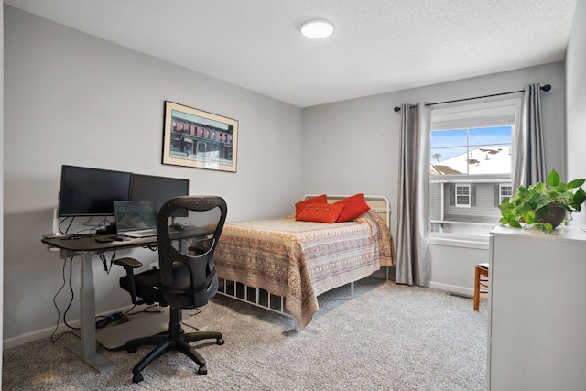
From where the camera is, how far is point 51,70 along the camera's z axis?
97.0 inches

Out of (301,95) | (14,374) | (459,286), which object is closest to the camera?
(14,374)

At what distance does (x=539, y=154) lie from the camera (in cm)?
307

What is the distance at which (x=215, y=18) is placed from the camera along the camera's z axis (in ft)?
7.96

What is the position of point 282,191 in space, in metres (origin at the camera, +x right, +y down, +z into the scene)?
(-0.15, -0.05, 4.63)

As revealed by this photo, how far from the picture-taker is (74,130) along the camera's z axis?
2.58 meters

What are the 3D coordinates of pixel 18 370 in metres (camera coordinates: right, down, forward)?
(-1.68, 1.07, 1.97)

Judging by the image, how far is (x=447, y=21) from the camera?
2.43 metres

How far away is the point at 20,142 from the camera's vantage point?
7.56ft

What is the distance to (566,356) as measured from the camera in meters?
1.31

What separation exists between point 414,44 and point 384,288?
256 cm

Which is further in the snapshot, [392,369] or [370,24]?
[370,24]

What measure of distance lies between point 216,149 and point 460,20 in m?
2.60

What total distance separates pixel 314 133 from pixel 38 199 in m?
3.42

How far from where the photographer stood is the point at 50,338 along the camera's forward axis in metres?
2.41

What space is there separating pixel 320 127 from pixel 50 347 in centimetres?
386

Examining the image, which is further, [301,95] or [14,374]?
[301,95]

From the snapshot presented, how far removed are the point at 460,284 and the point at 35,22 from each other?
4.60m

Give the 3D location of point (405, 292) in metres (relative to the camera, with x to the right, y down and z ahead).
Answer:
(1.25, 1.08, 3.59)

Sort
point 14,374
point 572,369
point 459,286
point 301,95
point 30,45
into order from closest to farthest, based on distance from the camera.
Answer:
point 572,369 → point 14,374 → point 30,45 → point 459,286 → point 301,95

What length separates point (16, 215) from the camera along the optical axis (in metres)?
2.30

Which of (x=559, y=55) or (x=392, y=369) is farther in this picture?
(x=559, y=55)

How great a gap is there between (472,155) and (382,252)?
151cm
